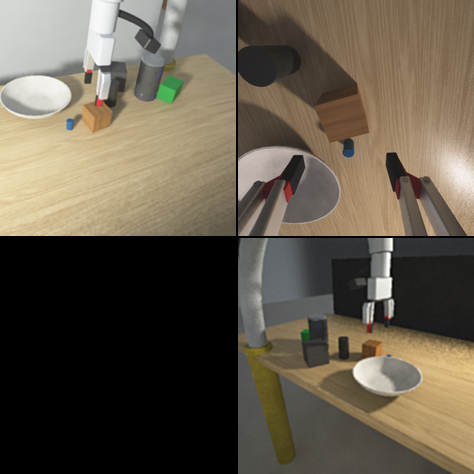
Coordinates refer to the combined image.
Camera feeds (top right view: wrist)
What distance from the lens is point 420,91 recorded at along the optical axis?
21.8 cm

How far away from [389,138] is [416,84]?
0.092 m

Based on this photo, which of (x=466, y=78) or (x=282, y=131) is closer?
(x=466, y=78)

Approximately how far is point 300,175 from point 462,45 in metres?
0.233

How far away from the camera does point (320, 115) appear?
0.581 feet

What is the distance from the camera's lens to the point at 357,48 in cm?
19.4

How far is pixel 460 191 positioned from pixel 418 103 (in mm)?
215

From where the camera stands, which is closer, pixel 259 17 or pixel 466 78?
pixel 259 17

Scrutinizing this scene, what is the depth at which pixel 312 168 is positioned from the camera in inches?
10.65

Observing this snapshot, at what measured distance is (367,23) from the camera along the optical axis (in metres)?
0.182

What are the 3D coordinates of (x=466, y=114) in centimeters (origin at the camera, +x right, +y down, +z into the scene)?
(16.4, -0.5, 23.4)

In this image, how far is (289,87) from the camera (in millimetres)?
214

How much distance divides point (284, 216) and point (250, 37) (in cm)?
29.3

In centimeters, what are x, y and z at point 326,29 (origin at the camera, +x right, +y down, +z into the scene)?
(-3.5, -10.4, 18.5)

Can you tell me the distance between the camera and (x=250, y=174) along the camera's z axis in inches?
10.19

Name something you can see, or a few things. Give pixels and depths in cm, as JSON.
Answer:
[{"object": "block", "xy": [342, 113], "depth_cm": 17.6}, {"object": "bowl", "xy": [311, 188], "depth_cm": 29.2}, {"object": "cylinder", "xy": [348, 148], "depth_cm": 22.7}]

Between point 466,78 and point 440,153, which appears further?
point 440,153

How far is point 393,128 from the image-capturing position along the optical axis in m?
0.243
